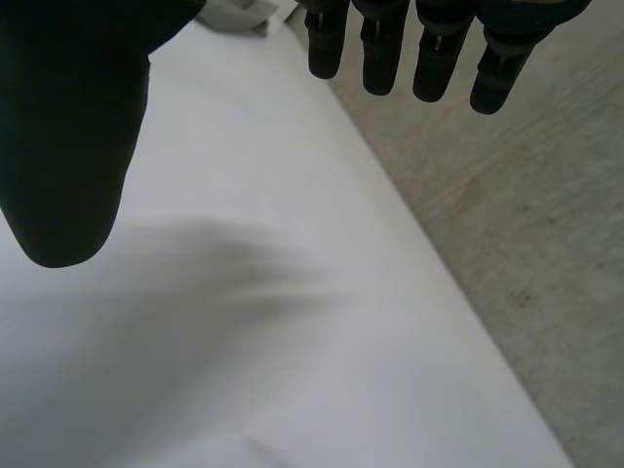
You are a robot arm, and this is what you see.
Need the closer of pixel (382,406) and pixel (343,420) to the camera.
pixel (343,420)

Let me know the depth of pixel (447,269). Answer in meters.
0.635 m

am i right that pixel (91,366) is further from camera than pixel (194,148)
nope

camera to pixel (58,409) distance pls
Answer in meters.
0.139 m

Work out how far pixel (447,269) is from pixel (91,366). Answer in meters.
0.576 m

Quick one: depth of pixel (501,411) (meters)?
0.436 m

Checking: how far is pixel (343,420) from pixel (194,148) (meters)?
0.219 m

